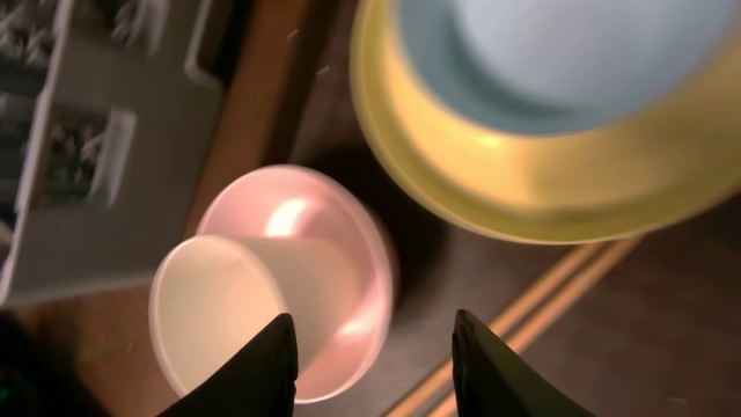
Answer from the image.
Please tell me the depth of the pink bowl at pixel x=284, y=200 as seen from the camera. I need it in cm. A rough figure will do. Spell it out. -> Twenty-two centimetres.
